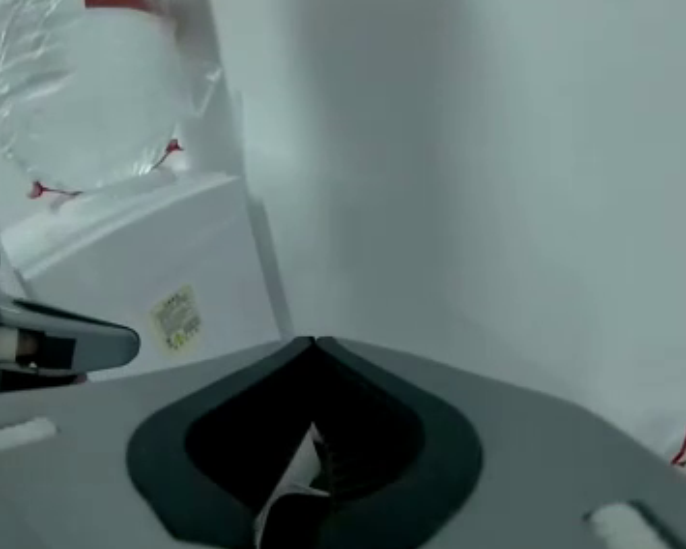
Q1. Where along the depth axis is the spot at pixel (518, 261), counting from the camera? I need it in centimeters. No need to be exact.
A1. 32

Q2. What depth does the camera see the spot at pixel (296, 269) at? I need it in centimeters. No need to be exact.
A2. 45

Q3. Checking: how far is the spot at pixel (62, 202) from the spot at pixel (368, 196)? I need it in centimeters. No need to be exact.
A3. 36

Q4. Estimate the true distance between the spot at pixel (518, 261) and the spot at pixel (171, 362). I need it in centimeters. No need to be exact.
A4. 42

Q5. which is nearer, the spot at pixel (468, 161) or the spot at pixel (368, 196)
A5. spot at pixel (468, 161)

